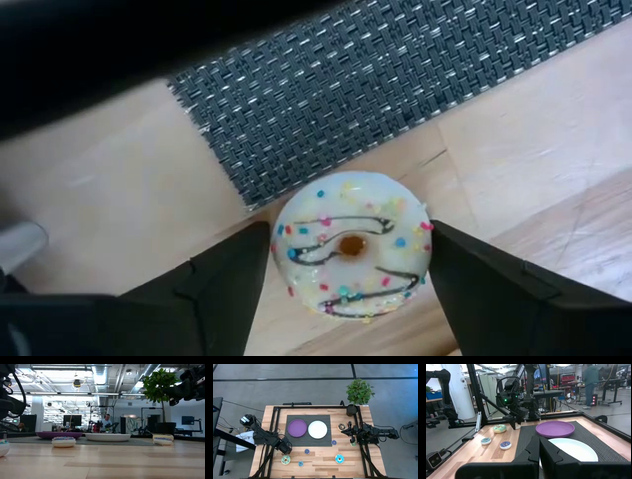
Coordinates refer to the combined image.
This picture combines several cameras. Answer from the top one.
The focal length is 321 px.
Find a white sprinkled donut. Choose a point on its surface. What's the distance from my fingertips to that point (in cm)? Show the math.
Where the fingertips would meet: at (348, 237), depth ≈ 11.0 cm
White sprinkled donut: at (353, 258), depth ≈ 9.1 cm
Forward = object depth - fingertip depth = 9.1 - 11.0 = -1.9 cm
Right of the fingertips ≈ 0.0 cm
Down from the fingertips ≈ 0.3 cm
Total distance = √(forward² + right² + down²) = √((-1.9)² + 0.0² + 0.3²) = 1.9 cm
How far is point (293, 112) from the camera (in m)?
0.09
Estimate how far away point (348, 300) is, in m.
0.09
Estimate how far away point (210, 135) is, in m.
0.10
